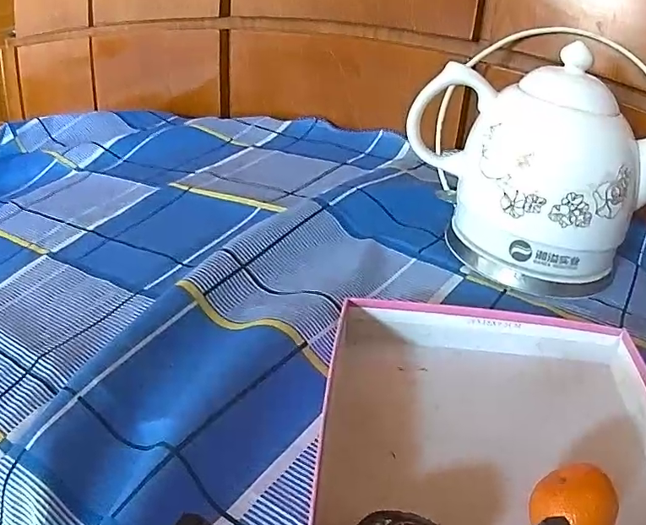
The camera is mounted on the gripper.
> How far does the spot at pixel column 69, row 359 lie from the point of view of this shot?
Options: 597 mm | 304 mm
304 mm
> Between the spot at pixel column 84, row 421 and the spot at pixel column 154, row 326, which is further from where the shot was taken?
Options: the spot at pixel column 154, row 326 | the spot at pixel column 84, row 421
the spot at pixel column 154, row 326
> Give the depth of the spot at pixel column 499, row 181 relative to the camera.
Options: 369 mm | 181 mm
369 mm
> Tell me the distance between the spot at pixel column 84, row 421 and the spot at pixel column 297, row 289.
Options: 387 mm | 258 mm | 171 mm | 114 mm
171 mm
